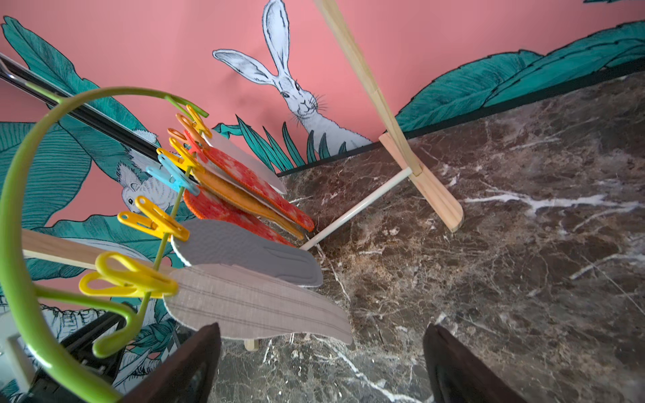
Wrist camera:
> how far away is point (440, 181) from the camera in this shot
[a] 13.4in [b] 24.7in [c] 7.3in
[a] 13.4in
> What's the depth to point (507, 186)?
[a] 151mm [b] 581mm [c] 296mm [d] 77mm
[c] 296mm
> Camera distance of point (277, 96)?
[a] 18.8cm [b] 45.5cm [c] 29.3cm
[b] 45.5cm
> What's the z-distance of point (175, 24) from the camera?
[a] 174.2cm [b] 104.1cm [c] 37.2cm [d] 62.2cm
[c] 37.2cm
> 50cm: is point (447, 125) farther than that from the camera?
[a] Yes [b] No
[b] No
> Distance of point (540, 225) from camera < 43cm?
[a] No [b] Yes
[b] Yes
